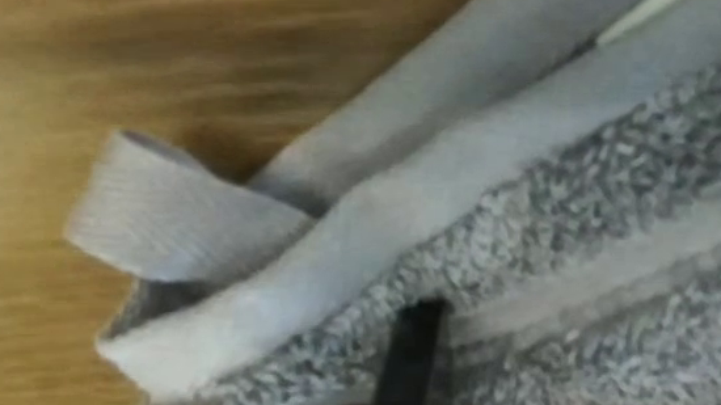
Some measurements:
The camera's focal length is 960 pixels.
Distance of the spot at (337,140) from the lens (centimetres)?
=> 15.6 centimetres
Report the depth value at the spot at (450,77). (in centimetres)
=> 14.9 centimetres
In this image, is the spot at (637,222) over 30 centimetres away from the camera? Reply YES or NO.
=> NO
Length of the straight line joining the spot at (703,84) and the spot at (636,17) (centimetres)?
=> 1.4 centimetres
